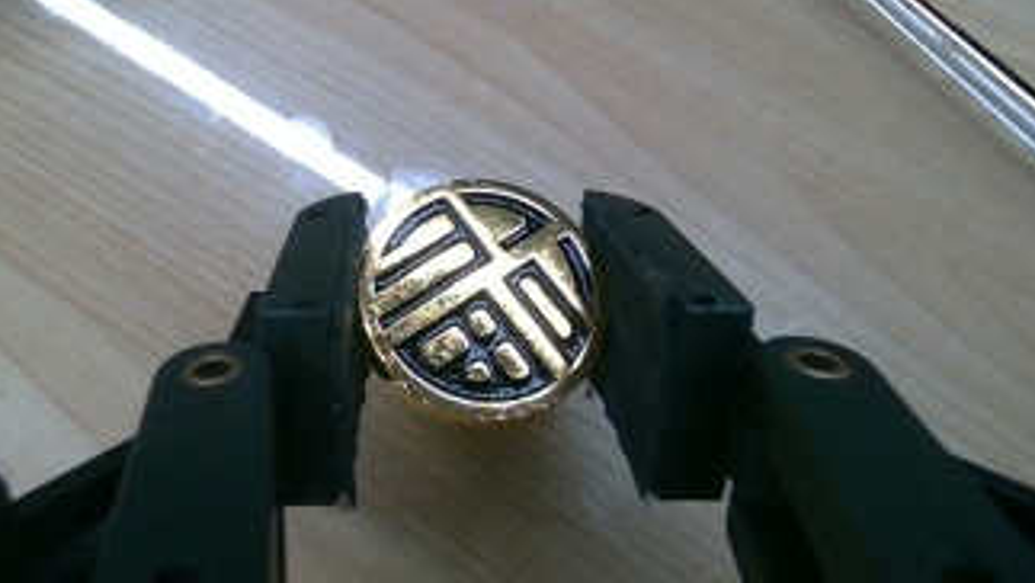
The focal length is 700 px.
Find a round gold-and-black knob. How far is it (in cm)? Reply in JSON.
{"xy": [482, 299], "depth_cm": 8.2}
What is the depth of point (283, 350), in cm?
7.0
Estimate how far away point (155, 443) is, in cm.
5.7
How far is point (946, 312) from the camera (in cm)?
13.0
